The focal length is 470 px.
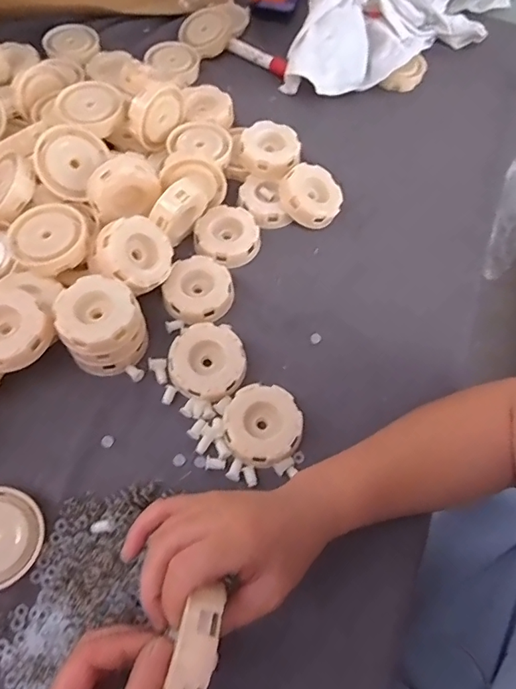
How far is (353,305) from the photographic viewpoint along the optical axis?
1.538 feet

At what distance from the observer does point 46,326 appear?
0.379 meters

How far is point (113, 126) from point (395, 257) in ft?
1.077

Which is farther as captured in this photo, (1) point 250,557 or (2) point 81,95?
(2) point 81,95

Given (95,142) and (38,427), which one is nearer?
(38,427)

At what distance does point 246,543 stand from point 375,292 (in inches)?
12.01

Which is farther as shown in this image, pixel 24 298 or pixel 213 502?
pixel 24 298

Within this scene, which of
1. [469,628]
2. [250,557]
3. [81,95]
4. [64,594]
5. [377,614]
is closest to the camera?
[250,557]

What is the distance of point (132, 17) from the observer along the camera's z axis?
2.045ft

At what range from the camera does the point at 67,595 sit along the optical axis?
12.84 inches

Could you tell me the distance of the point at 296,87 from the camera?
0.583 metres

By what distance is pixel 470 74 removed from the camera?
62.6cm

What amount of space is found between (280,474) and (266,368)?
3.75 inches

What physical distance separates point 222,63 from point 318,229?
0.959 feet

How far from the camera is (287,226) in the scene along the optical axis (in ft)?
1.632

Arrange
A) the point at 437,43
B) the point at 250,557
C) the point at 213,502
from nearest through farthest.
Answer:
the point at 250,557 → the point at 213,502 → the point at 437,43

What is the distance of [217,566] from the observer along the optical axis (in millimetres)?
245

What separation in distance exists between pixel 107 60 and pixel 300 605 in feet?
2.076

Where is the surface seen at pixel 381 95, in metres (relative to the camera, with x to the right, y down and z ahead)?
(0.157, -0.318, 0.601)

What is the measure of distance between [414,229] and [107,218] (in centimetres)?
32.7

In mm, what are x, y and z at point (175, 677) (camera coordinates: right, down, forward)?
(-40, 162, 229)

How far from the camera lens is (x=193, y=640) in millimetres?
232

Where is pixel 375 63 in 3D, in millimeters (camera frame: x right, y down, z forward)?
(150, -357, 599)
